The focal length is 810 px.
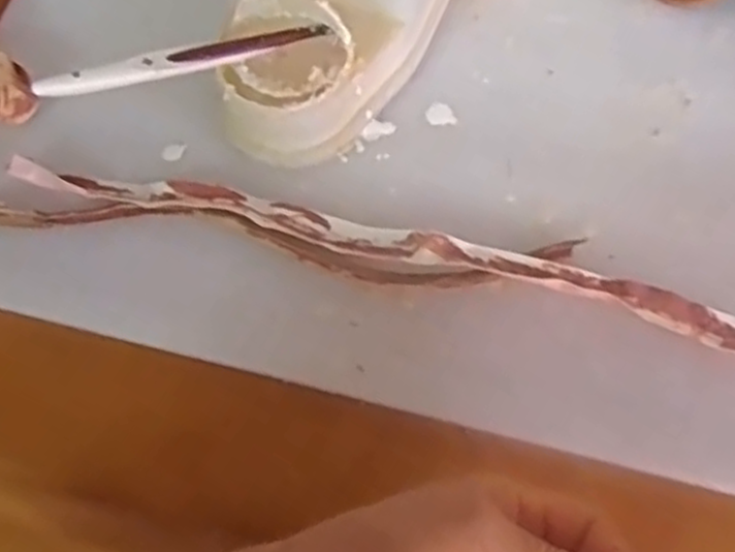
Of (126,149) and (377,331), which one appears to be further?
(126,149)

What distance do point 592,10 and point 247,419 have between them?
294mm

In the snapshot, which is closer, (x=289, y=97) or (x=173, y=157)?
(x=289, y=97)

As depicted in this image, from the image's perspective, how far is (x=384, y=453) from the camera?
14.59 inches

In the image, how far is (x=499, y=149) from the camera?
426mm

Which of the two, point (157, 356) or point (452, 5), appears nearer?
point (157, 356)

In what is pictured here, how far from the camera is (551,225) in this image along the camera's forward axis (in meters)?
0.408

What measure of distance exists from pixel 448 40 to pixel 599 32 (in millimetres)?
84

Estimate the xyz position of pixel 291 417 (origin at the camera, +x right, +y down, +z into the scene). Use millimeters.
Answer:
(-36, 66, 380)

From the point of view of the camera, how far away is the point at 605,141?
424 mm

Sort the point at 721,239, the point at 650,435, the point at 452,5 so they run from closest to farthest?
the point at 650,435 < the point at 721,239 < the point at 452,5

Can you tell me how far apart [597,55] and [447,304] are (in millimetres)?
172

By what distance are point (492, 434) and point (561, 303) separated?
0.069m

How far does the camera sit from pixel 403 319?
1.265 ft

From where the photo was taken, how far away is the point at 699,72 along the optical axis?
0.436m

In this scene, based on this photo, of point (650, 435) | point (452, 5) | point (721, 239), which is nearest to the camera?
point (650, 435)

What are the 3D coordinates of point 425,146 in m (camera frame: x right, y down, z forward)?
(0.031, -0.068, 0.429)

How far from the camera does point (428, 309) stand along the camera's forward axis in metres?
0.386

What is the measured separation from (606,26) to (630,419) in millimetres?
223

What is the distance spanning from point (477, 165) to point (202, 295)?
155 mm

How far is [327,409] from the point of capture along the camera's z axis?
378mm

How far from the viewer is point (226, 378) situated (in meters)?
0.386

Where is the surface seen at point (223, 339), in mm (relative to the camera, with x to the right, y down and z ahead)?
(-69, 30, 388)
